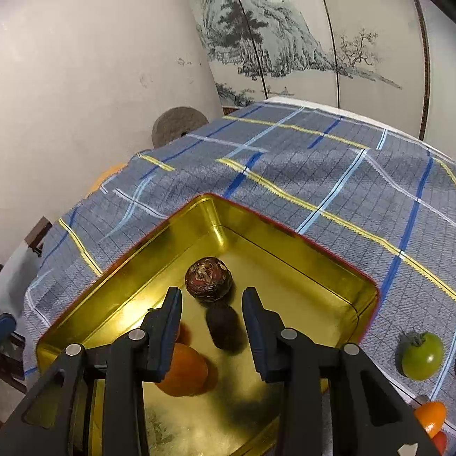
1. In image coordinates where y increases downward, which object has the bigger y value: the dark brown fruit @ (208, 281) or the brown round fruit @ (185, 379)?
The brown round fruit
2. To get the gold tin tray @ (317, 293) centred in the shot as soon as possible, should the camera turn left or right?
Right
